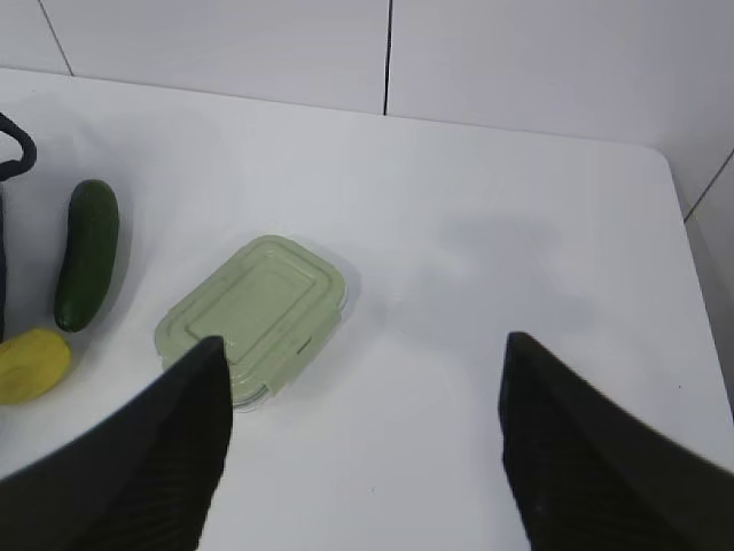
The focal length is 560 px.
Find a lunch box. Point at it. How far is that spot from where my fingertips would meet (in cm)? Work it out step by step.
Where the fingertips would meet: pixel (364, 372), depth: about 12.1 cm
Lunch box: pixel (255, 313), depth: about 43.1 cm
Ahead = object depth - fingertip depth = 43.1 - 12.1 = 31.0 cm
Right of the fingertips: about -8.6 cm
Down from the fingertips: about 2.0 cm
Straight-line distance = sqrt(ahead^2 + right^2 + down^2) = sqrt(31.0^2 + (-8.6)^2 + 2.0^2) = 32.2 cm
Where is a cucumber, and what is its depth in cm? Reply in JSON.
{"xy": [86, 254], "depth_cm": 49.3}
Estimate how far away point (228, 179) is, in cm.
60.4
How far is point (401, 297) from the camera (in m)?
0.511
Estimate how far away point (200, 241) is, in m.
0.551
